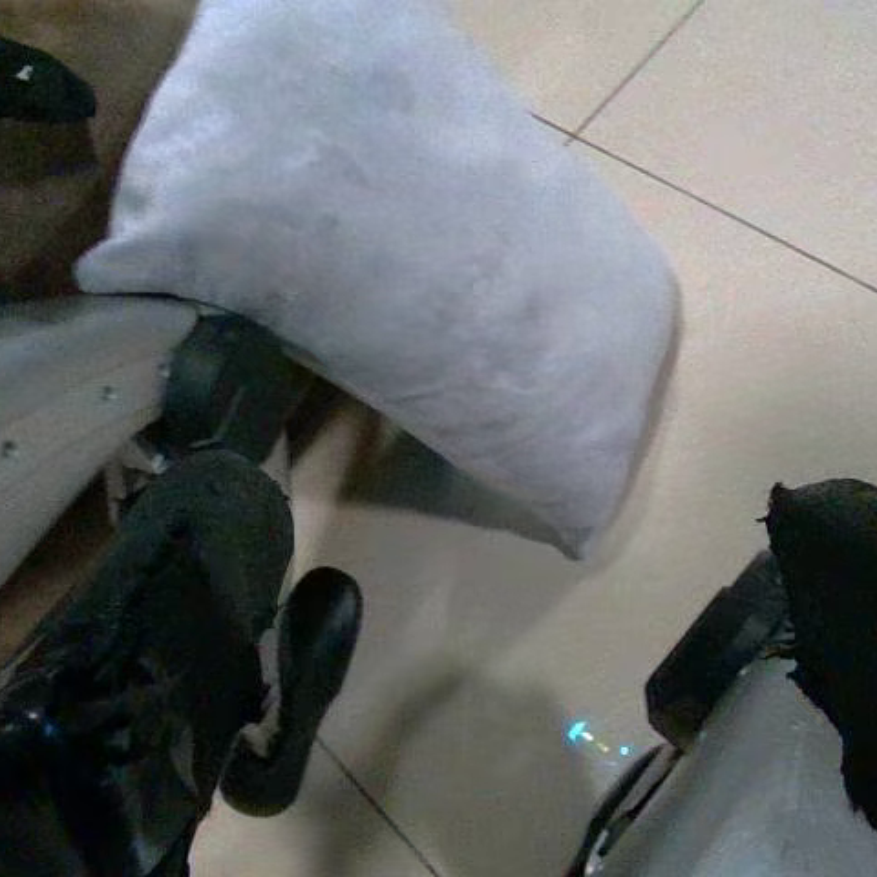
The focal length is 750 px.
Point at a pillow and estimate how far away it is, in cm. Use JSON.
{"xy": [337, 178], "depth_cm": 34.9}
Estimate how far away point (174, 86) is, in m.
0.314
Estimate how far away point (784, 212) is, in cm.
65.1
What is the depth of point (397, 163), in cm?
36.8
